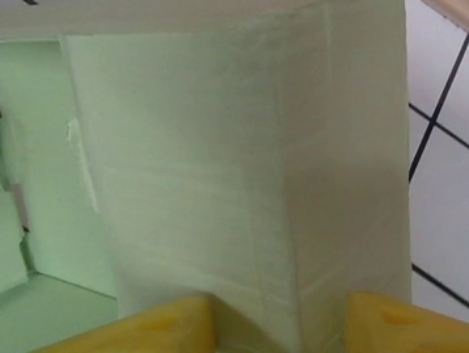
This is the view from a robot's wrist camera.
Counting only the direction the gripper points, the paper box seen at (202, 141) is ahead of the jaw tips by 0.6 centimeters.
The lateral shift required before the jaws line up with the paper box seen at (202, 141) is 1.2 centimeters to the left.
